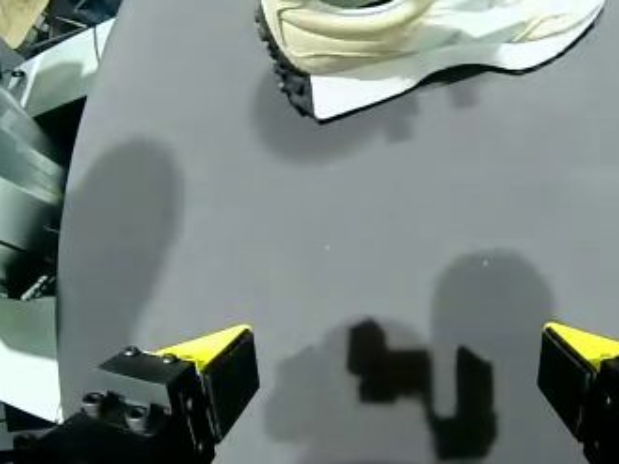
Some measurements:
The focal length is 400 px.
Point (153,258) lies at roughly 29.1 cm from the camera.
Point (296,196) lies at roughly 27.1 cm from the camera.
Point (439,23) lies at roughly 20.5 cm from the camera.
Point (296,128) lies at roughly 28.5 cm from the camera.
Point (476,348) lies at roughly 21.6 cm from the camera.
